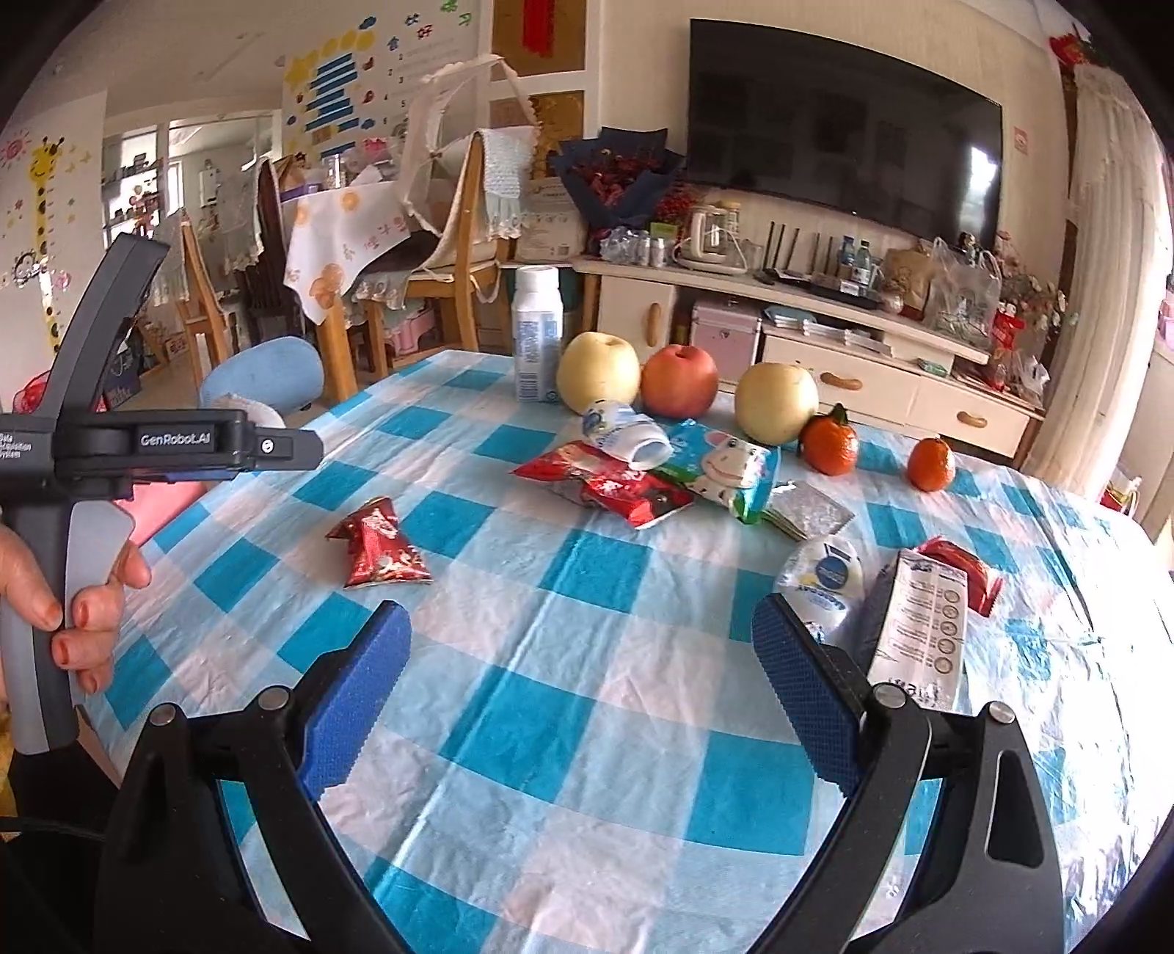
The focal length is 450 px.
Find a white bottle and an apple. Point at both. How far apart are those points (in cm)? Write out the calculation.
White bottle: at (536, 306), depth ≈ 39.8 cm
Apple: at (679, 382), depth ≈ 40.1 cm
Gap in the image plane ≈ 15.1 cm
Depth gap = 40.1 - 39.8 = 0.3 cm
Total distance = sqrt(gap in the image plane^2 + depth gap^2) = sqrt(15.1^2 + 0.3^2) = 15.1 cm
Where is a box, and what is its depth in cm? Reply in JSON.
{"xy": [727, 326], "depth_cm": 127.7}
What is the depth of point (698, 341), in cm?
133.1
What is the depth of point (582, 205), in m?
1.335
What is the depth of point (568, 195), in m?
1.408
